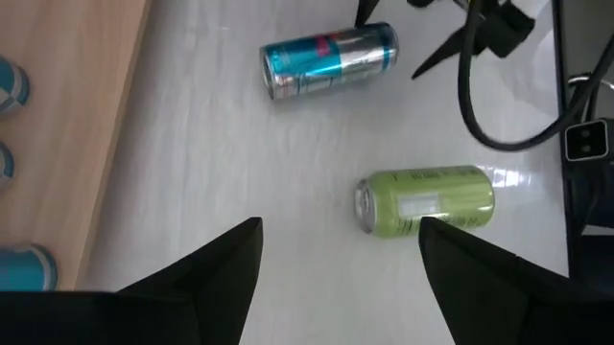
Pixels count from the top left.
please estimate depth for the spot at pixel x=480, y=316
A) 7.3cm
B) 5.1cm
A
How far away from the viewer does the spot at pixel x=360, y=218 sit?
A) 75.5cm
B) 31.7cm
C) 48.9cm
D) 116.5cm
B
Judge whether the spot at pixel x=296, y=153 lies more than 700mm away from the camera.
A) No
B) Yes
A
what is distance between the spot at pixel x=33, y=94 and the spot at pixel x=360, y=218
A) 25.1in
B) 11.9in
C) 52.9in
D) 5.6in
B
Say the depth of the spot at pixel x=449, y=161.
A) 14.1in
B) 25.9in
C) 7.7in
A
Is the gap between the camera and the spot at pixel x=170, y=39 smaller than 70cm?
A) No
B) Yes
B
